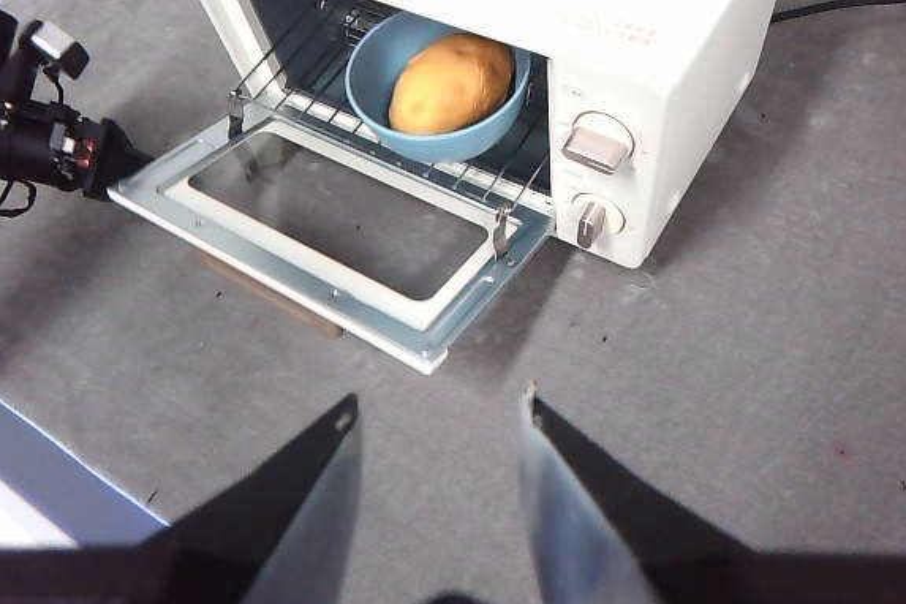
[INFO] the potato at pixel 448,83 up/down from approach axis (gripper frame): up 2.2 centimetres
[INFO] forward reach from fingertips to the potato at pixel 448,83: 34.7 centimetres
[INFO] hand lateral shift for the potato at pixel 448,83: right 0.5 centimetres
